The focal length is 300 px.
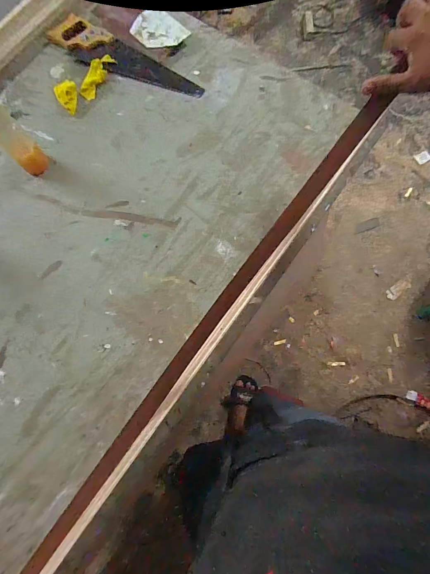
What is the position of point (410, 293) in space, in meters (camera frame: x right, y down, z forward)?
(0.907, 0.030, 1.391)

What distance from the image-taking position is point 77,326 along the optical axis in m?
0.61

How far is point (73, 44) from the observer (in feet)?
2.46

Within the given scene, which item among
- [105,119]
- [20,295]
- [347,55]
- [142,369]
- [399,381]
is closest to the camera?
[142,369]

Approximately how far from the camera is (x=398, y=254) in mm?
1492

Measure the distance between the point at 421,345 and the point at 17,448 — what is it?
1523 mm

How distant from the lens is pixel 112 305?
0.62m

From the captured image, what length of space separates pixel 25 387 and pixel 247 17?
2318 mm

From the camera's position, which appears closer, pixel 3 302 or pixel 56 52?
pixel 3 302

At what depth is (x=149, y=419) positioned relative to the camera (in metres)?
0.51

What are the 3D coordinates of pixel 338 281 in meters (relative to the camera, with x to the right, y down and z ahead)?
(0.608, -0.027, 1.474)

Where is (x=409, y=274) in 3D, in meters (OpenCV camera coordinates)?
(0.903, -0.059, 1.394)

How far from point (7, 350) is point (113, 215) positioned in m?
0.35

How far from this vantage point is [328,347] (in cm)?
141.8

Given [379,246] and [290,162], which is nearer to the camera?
[290,162]

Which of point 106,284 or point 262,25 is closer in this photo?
point 106,284

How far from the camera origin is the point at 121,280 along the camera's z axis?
62.7 cm

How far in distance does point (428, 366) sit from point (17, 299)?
5.134 ft

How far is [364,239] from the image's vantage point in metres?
1.50

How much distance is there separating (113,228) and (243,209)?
0.939ft

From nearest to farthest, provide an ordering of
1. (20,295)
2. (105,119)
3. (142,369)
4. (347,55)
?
(142,369) → (20,295) → (105,119) → (347,55)

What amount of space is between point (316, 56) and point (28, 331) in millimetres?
2151

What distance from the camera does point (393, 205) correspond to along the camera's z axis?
1.54 m
